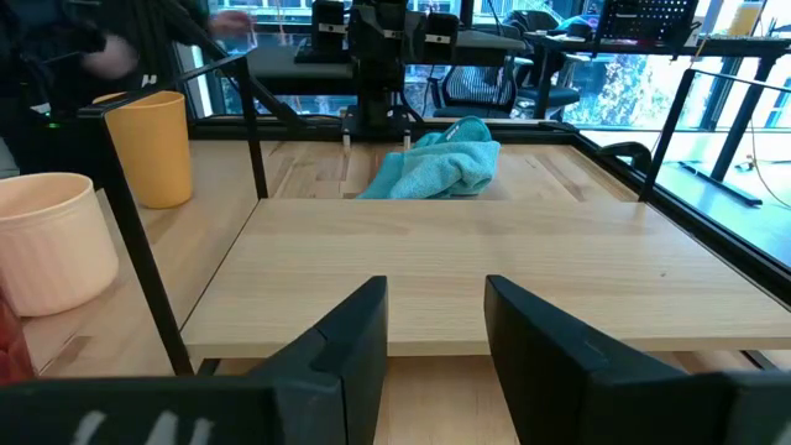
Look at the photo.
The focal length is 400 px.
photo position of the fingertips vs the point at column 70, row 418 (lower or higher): higher
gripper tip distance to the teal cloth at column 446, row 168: 15 inches
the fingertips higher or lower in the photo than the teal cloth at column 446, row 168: lower
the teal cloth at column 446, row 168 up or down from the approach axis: down
